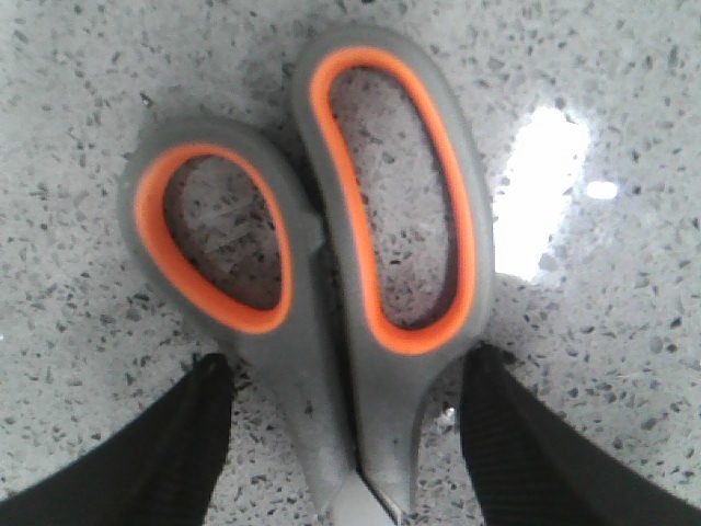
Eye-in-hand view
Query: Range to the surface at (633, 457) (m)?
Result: 0.123 m
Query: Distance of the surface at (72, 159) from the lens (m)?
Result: 0.124 m
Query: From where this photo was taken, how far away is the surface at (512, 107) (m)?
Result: 0.114 m
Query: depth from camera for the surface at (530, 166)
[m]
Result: 0.115 m
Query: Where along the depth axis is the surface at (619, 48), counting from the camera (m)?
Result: 0.110 m
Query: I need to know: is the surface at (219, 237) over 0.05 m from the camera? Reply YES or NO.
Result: YES
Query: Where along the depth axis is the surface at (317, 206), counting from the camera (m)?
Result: 0.119 m
